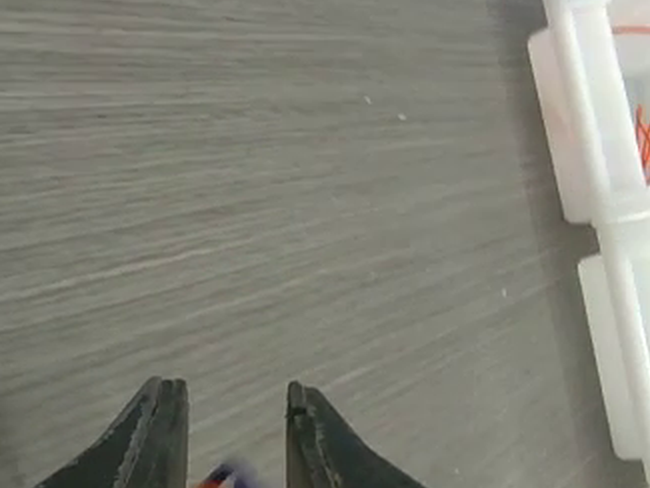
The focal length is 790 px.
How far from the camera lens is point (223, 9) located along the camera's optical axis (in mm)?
259

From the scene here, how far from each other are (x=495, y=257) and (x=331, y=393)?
0.426 feet

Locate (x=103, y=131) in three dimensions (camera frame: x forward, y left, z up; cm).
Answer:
(21.0, 6.0, 3.0)

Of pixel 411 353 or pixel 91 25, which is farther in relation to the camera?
pixel 411 353

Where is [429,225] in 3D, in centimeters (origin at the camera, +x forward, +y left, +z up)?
(31.9, -4.1, 0.7)

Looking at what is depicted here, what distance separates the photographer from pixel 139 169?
217 millimetres

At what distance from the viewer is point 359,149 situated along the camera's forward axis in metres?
0.296

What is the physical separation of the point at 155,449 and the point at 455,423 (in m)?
0.213

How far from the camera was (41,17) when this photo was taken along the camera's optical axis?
0.205m

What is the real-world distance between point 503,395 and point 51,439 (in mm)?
207

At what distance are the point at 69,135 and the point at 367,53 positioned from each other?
14.8cm

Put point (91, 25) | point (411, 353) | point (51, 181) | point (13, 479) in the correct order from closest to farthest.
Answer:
1. point (13, 479)
2. point (51, 181)
3. point (91, 25)
4. point (411, 353)

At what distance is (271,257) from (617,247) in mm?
196

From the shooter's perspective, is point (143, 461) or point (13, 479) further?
point (13, 479)

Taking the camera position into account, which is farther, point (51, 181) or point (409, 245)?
point (409, 245)

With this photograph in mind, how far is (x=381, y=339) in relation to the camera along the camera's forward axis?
27.8 centimetres

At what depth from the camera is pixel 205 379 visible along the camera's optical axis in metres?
0.215

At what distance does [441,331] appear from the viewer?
30.7 cm

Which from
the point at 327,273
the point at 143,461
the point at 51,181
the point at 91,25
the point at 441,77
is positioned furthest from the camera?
the point at 441,77

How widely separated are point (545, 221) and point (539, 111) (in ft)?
0.206

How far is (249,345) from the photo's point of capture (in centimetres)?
23.1

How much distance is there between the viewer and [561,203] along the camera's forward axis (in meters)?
0.415

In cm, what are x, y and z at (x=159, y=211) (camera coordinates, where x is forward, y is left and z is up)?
(21.8, 4.6, 0.9)
